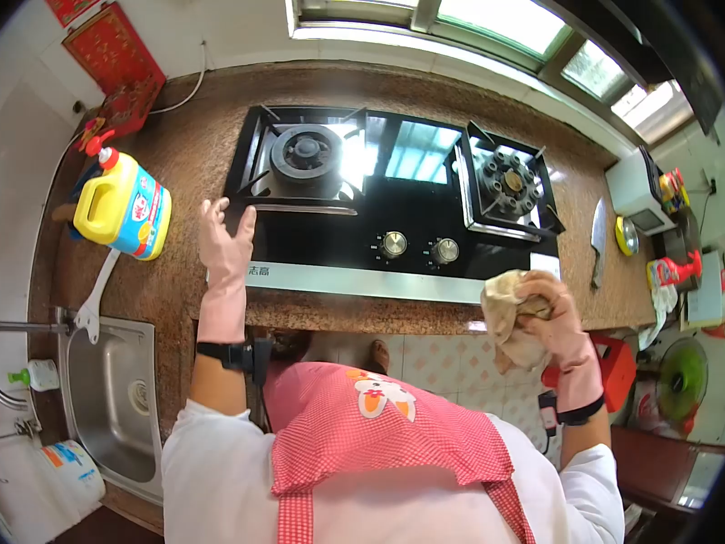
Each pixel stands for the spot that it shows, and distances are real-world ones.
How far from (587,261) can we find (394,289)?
563mm

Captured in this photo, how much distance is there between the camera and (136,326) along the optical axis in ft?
1.349

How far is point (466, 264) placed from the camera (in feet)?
3.935

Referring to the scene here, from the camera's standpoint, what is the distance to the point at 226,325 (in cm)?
31.9

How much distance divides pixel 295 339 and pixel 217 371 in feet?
2.461

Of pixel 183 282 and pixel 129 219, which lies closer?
pixel 129 219

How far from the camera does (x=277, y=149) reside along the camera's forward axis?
0.442 m

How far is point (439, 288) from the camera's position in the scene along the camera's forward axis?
470 millimetres

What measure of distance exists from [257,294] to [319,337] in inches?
28.48

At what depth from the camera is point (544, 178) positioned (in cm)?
49.1

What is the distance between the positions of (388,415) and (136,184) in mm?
481

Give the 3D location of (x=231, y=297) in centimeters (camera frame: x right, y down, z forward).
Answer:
(-17.1, 3.3, 33.4)

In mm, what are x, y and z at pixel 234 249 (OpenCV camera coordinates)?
(-168, -31, 339)

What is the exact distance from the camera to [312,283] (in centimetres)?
45.0

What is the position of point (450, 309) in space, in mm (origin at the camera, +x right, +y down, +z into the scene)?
(161, 66, 485)

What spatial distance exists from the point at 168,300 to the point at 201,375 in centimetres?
22.5

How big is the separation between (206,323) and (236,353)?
57 millimetres

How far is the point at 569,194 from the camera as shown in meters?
0.585

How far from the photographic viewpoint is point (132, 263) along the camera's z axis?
0.430 metres
